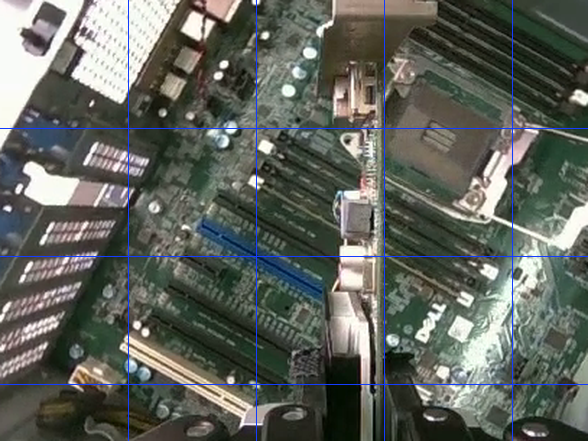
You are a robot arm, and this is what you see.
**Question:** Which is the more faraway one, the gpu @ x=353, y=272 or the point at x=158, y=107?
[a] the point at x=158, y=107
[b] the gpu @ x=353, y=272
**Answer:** a

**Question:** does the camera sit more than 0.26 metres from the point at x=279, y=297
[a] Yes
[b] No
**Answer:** a

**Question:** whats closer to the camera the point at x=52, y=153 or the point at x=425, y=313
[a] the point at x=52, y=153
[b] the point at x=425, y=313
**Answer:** a

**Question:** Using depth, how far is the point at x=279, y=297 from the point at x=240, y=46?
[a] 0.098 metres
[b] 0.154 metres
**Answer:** b

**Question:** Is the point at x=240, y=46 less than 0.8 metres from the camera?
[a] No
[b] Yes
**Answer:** b

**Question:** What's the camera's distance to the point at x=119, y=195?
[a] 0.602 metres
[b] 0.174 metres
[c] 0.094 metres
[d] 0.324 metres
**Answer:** d

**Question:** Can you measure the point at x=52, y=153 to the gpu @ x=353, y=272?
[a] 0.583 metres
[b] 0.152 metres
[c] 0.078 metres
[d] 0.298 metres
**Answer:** b

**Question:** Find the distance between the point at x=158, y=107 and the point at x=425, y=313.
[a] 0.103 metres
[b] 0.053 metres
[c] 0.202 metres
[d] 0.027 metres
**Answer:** c

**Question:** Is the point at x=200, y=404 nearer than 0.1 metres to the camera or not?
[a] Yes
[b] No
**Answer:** b

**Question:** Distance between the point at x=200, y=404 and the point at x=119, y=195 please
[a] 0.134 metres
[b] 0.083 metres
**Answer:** a

